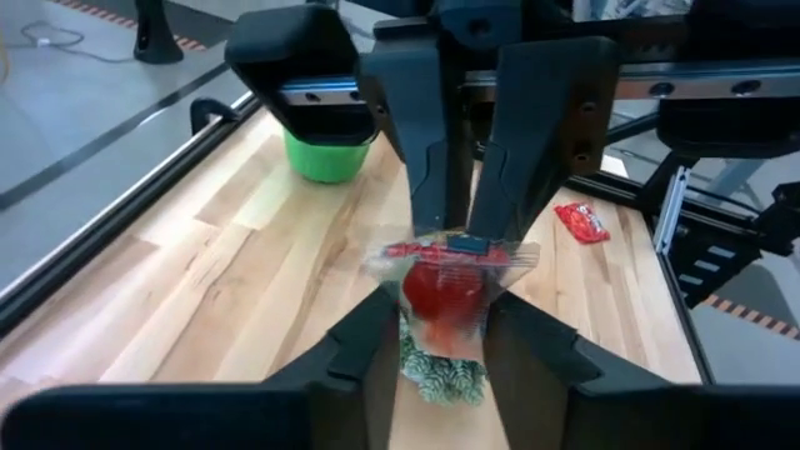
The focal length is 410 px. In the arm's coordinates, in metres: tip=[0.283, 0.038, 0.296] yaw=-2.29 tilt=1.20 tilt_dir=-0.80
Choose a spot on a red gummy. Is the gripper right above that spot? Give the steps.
Red gummy: at (438, 300)
Spot straight below the gripper: (441, 299)
Error right in the image ≈ -0.003 m
Error up in the image ≈ -0.007 m
Image right, in the arm's axes = (cos(yaw), sin(yaw)) = (cos(-2.29), sin(-2.29)) = (-0.659, -0.752)
Image up, in the arm's axes = (-sin(yaw), cos(yaw)) = (0.752, -0.659)
Move = error right · image right + error up · image up = -0.003 · (-0.659, -0.752) + (-0.007) · (0.752, -0.659) = (-0.003, 0.007) m
New position = tip + move = (0.283, 0.038) + (-0.003, 0.007) = (0.280, 0.045) m
Length of the move = √((-0.003)² + 0.007²) = 0.008 m
Lined up (within 0.02 m)? 0.008 < 0.02, so yes
